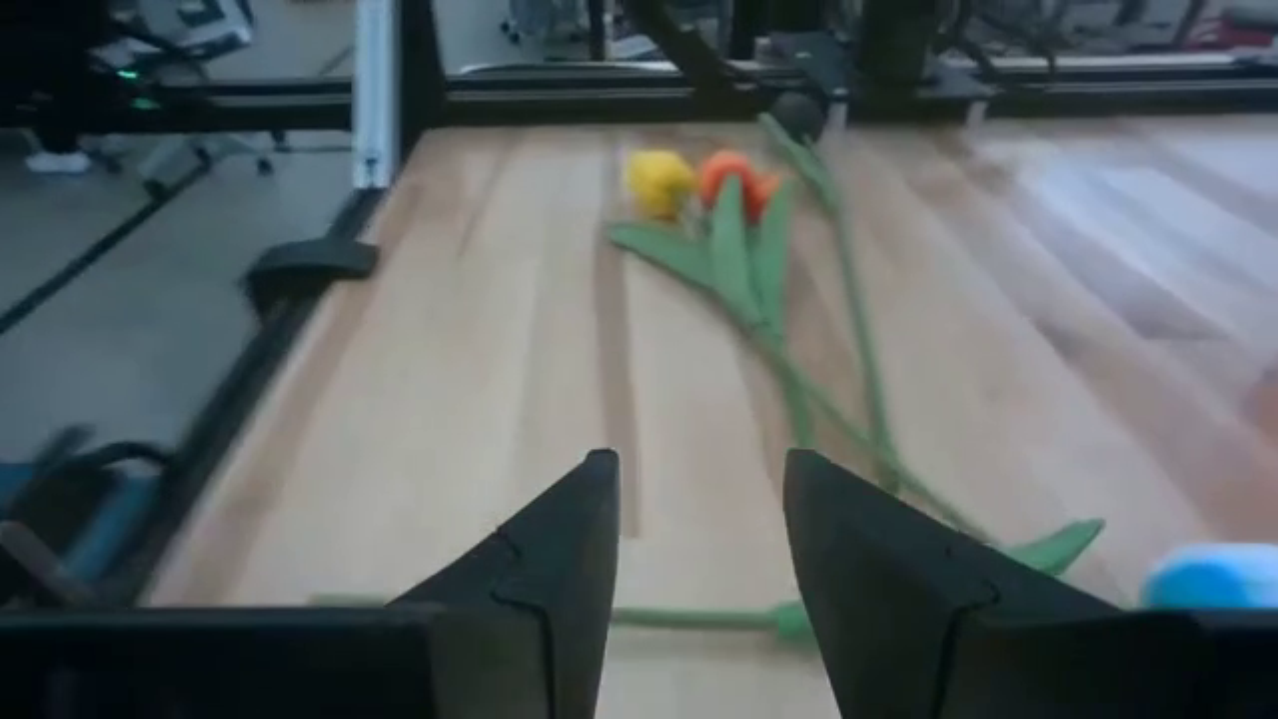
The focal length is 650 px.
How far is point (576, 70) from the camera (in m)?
0.530
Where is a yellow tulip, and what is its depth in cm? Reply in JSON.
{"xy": [659, 172], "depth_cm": 35.0}
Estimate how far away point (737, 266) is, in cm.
29.4
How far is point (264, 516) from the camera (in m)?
0.203
